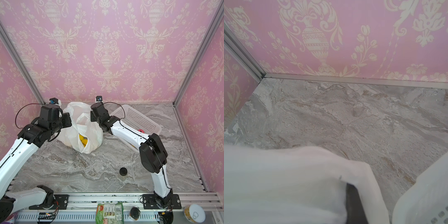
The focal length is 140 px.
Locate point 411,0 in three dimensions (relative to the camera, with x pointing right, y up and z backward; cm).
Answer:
(14.3, 19.7, -24.4)

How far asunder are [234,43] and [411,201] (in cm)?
64.2

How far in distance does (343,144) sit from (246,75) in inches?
19.69

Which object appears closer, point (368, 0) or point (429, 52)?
point (368, 0)

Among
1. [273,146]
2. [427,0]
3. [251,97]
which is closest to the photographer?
[427,0]

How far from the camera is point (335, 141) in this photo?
13.80 inches

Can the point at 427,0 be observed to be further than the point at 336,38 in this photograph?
No

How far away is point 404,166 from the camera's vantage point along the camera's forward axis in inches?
10.91

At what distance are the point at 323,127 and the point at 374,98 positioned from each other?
6.19 inches

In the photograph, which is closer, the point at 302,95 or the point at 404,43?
the point at 404,43

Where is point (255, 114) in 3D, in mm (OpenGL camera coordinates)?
(-262, -5, -481)

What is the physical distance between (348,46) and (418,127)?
261 mm

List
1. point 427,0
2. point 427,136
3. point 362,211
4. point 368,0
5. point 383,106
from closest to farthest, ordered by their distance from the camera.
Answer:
point 362,211, point 427,0, point 368,0, point 427,136, point 383,106

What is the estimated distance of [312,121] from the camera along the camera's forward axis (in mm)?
400

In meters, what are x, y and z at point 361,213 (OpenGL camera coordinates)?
(0.012, -0.043, -0.066)

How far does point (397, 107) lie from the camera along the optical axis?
34.8 centimetres

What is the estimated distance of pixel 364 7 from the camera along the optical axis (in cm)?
28.3

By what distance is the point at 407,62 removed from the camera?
0.351m

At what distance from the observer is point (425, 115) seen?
31.7cm

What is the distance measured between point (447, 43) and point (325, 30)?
289 millimetres

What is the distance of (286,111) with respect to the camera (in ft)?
1.478

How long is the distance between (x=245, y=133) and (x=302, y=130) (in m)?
0.188

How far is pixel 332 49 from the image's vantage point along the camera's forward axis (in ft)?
1.318
